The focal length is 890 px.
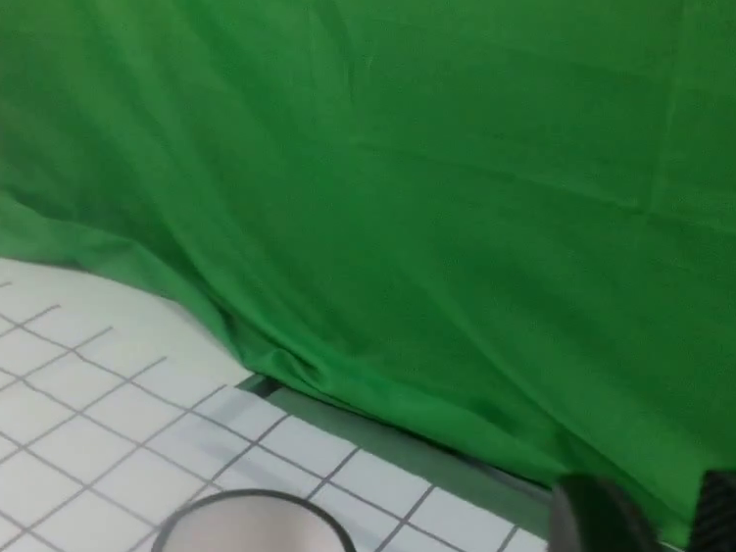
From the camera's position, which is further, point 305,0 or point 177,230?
point 177,230

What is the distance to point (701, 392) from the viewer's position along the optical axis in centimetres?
43.2

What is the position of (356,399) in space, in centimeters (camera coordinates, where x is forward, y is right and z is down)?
(51.3, -0.7, 7.2)

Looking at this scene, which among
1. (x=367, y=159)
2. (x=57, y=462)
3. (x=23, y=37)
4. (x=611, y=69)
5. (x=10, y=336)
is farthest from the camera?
(x=23, y=37)

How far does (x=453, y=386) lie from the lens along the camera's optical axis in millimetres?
505

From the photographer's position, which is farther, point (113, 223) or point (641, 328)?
point (113, 223)

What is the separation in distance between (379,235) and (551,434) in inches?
5.70

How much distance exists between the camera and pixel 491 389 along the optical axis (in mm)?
493

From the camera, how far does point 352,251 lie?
521 mm

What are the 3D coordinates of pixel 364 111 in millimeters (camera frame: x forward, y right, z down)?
(494, -2, -91)

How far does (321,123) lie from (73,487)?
24.0 centimetres

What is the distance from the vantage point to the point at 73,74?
0.62 metres

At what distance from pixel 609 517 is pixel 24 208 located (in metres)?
0.62

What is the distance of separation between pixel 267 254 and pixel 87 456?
168mm

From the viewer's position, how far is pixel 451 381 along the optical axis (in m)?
0.51

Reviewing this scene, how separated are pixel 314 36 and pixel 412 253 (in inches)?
5.21

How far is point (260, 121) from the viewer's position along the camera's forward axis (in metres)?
0.54

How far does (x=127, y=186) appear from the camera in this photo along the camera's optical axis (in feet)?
2.03

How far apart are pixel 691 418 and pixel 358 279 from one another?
0.644 ft

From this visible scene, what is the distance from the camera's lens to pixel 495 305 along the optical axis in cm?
47.8

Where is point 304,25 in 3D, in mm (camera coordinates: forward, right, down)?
(501, -36, -140)

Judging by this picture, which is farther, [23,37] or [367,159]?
[23,37]

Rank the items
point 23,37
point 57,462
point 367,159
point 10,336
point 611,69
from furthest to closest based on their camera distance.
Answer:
point 23,37 → point 10,336 → point 367,159 → point 57,462 → point 611,69
